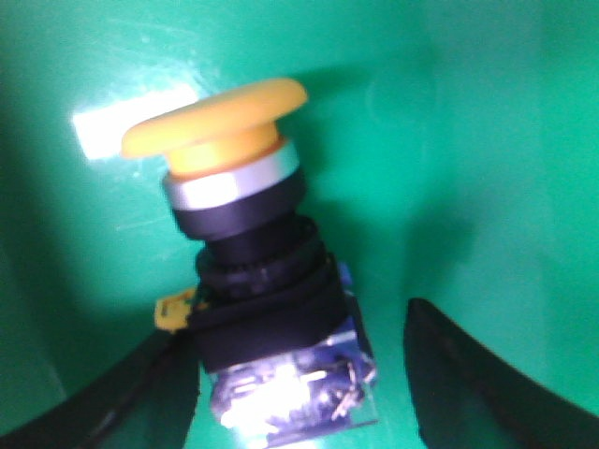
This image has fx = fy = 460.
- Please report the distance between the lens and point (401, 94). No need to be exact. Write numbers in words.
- one hundred fifteen millimetres
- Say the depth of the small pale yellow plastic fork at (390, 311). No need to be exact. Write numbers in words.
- no small pale yellow plastic fork in view
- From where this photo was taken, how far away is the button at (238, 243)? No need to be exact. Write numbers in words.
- ninety-one millimetres
